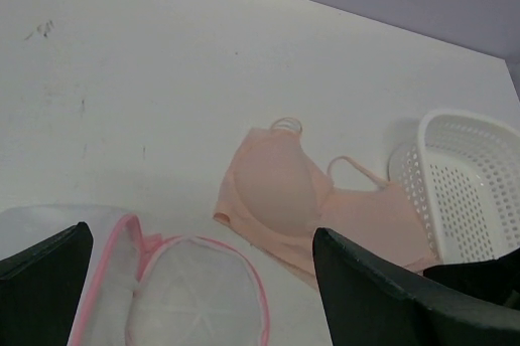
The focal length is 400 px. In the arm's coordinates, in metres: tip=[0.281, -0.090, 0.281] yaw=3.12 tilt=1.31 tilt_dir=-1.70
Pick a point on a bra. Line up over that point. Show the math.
Bra: pixel (276, 197)
Where the gripper would land: (112, 306)
Offset right in the image ≈ 0.186 m
Offset up in the image ≈ 0.144 m
Image right, in the arm's axes = (cos(yaw), sin(yaw)) = (cos(3.12), sin(3.12)) = (-1.000, 0.022)
Image up, in the arm's axes = (-sin(yaw), cos(yaw)) = (-0.022, -1.000)
Move = offset right × image right + offset up × image up = 0.186 × (-1.000, 0.022) + 0.144 × (-0.022, -1.000) = (-0.189, -0.140) m
Goal = tip + move = (0.281, -0.090) + (-0.189, -0.140) = (0.092, -0.230) m
Length of the move = √((-0.189)² + (-0.140)²) = 0.235 m
Lined up before the move (within 0.02 m)? 0.235 ≥ 0.02, so no
